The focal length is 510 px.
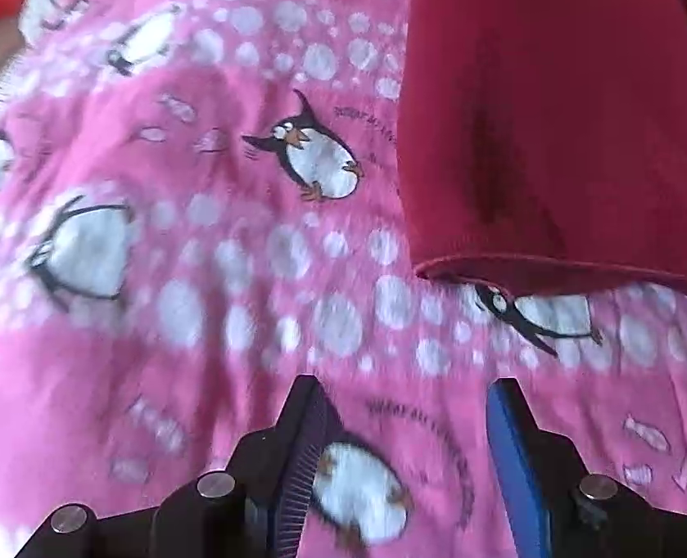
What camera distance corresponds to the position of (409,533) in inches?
6.05

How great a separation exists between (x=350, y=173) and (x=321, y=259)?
0.145 ft

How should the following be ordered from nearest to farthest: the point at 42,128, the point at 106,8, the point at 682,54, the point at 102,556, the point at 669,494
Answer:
the point at 102,556
the point at 669,494
the point at 682,54
the point at 42,128
the point at 106,8

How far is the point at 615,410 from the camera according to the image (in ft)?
0.580

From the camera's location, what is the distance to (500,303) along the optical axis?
197 mm

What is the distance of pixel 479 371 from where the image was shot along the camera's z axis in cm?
18.4

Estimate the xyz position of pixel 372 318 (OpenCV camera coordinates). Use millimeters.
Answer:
(11, 15, 191)

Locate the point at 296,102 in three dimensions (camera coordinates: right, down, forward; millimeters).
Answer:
(-24, -83, 228)

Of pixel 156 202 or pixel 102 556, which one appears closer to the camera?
pixel 102 556

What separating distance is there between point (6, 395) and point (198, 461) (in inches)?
3.15

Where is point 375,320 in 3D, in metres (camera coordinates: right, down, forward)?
(0.012, 0.016, 0.191)

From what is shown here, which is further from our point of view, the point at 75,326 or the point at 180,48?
the point at 180,48

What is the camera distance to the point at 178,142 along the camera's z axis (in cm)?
20.7

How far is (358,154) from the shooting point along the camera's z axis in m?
0.222

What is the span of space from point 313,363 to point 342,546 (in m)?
0.066

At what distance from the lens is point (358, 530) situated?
15.3 centimetres

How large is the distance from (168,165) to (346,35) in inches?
4.73

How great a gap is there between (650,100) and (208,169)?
0.658 feet

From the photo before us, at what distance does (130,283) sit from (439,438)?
12.7 cm

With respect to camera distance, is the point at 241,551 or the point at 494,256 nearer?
the point at 241,551

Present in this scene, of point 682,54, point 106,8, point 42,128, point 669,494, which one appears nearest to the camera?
point 669,494

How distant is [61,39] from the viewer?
0.886 ft

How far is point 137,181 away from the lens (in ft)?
0.645
